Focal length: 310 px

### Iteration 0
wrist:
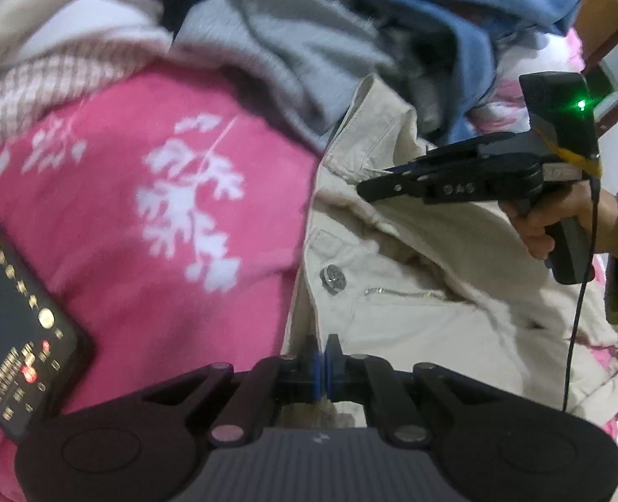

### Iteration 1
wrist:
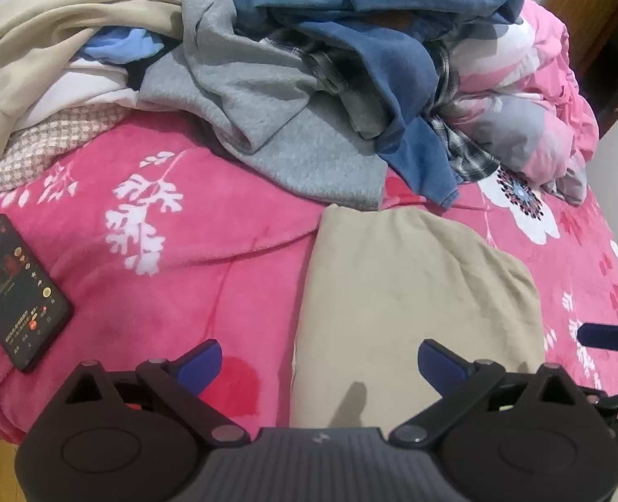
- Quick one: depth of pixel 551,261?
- 41.0 cm
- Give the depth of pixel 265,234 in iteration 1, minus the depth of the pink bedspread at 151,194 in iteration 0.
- 10.4 cm
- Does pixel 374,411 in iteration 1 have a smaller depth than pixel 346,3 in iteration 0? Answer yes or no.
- yes
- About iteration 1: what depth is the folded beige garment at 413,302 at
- 25.3 cm
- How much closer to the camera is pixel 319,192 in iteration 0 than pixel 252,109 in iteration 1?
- 8.1 cm
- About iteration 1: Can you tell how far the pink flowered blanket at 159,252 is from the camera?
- 24.0 cm
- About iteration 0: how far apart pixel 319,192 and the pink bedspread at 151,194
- 11.7 cm
